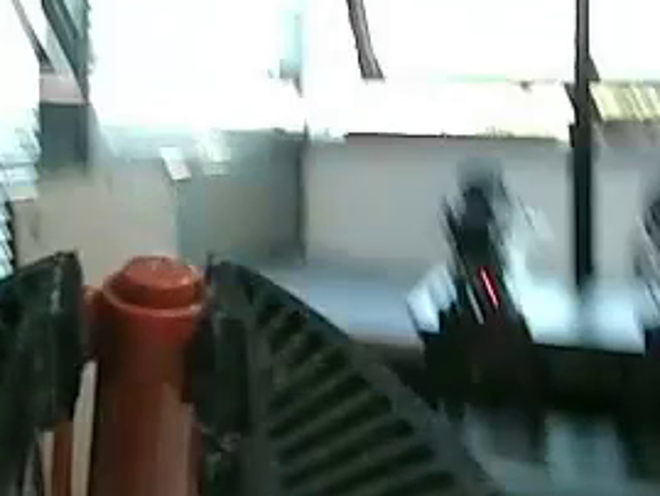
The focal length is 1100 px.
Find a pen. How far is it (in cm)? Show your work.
Pixel: (150, 401)
Opposite edges: (88, 474), (189, 478)
Size in the image = √((189 − 88)² + (478 − 474)²) = 101 px
Real size ≈ 1.2 cm
Distance from the camera = focal length × real size / size in the image = 1100 × 1.2 / 101 = 13.1 cm
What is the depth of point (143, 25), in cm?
167.1
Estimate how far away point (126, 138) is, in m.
1.638
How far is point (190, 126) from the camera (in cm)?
181.7
